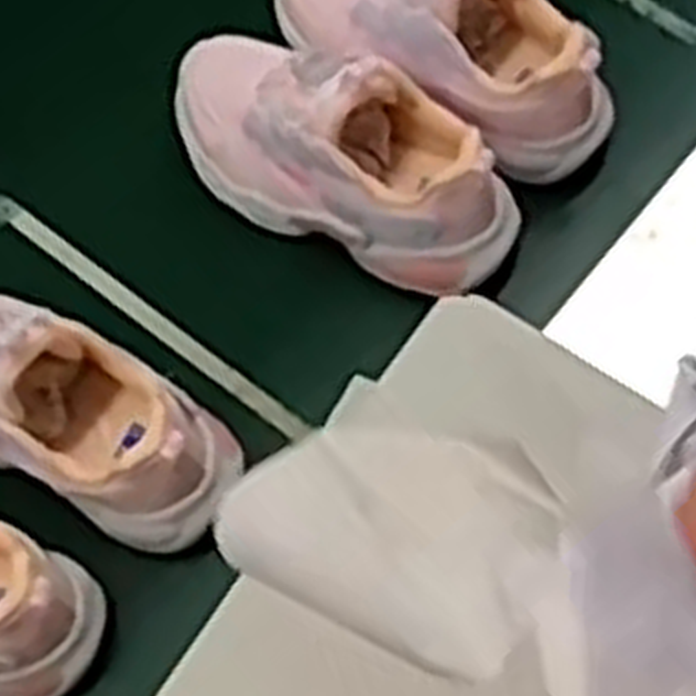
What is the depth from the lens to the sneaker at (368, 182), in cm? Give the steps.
Edge pixels: (177, 80), (519, 231)
Real span across the line of sight ≈ 18.7 cm
Span in the image = √((519 - 177)² + (231 - 80)²) = 374 px
Focal length ≈ 1460 px
Depth = focal length · real span / span in the image = 1460 · 18.7 / 374 = 73.0 cm
